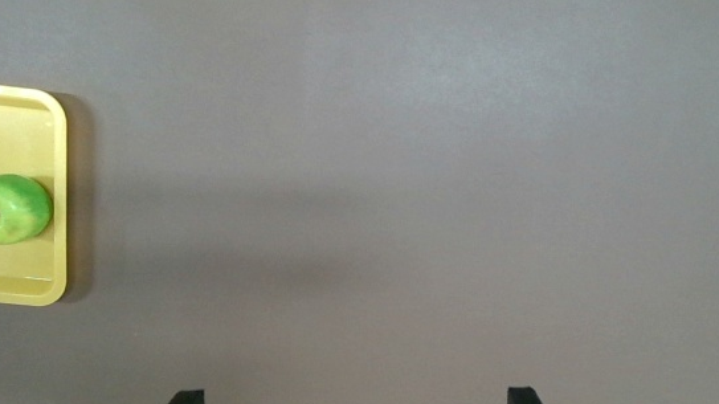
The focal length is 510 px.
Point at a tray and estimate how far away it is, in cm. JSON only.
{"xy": [15, 126], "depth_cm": 61.9}
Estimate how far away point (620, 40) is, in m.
0.61
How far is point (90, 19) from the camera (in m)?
0.60
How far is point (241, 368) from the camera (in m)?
0.68
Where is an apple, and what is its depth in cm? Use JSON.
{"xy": [7, 205], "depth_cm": 57.1}
